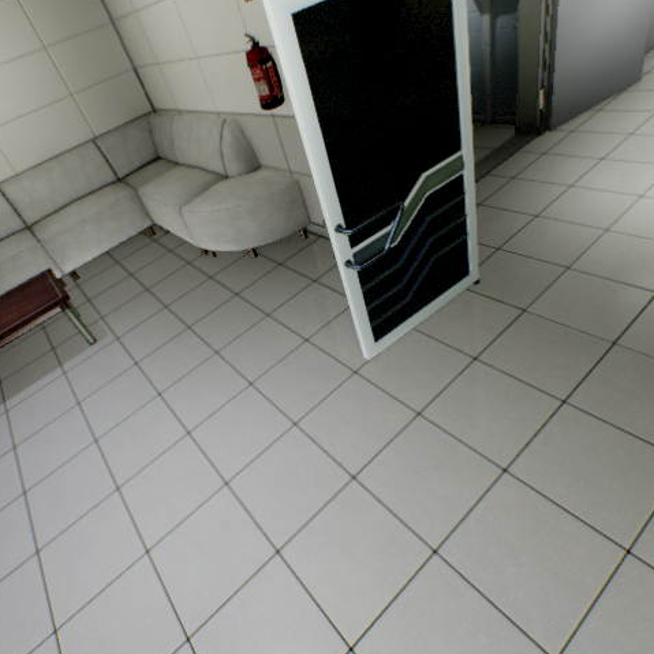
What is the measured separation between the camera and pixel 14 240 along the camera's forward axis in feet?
14.8

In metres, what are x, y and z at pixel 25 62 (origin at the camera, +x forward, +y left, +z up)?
(4.41, 3.28, 2.88)

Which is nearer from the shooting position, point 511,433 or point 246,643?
point 246,643

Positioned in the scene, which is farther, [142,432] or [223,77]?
[223,77]

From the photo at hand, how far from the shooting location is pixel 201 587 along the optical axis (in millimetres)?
2021

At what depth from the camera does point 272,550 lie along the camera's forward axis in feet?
6.80

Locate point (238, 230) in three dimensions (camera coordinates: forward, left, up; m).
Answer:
(3.87, 0.82, 0.88)

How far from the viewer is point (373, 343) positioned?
108 inches

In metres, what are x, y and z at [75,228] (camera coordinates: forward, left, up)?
(4.58, 2.78, 1.08)

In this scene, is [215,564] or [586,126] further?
[586,126]

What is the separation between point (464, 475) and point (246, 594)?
113 cm

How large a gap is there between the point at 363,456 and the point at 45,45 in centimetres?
543

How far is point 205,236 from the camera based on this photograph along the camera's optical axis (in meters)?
4.05

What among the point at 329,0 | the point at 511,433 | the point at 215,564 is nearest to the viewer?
the point at 329,0

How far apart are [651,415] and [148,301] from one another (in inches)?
150

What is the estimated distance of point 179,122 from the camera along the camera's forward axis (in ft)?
15.3

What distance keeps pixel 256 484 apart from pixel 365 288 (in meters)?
1.23

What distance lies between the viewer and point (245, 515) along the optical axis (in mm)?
2235

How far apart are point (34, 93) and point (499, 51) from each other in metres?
5.03

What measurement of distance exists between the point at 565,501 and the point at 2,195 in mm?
5784

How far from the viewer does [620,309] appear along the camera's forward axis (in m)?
2.65

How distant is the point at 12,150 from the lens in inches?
182

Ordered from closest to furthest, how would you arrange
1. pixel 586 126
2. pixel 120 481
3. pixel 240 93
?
pixel 120 481
pixel 240 93
pixel 586 126
